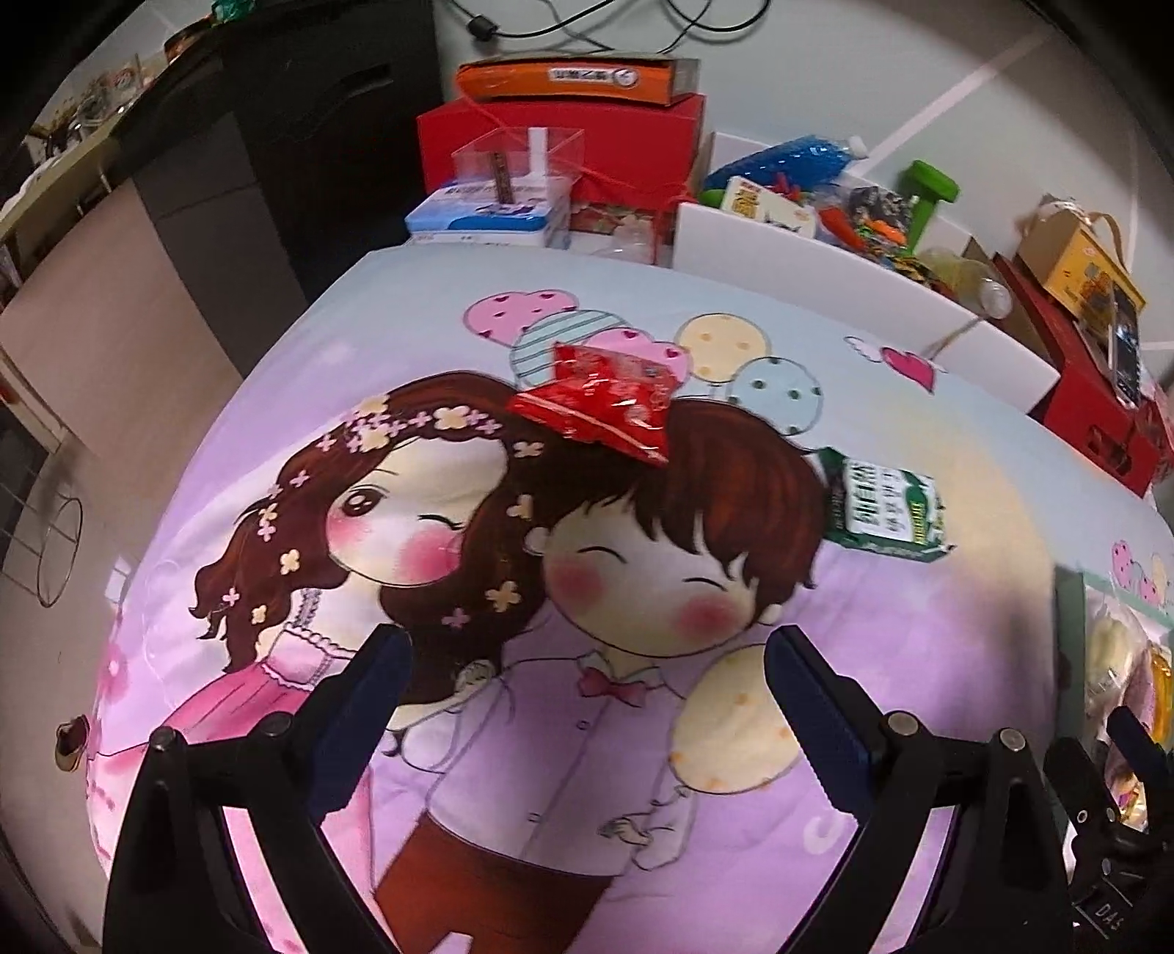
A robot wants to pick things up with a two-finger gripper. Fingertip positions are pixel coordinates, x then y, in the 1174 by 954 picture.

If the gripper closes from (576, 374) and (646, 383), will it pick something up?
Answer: No

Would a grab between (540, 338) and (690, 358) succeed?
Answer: No

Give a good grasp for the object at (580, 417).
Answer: [[573, 479], [646, 356]]

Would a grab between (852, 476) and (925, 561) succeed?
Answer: No

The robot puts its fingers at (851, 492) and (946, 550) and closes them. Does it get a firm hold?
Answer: No

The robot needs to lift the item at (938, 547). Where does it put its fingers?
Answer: [[852, 445], [889, 595]]

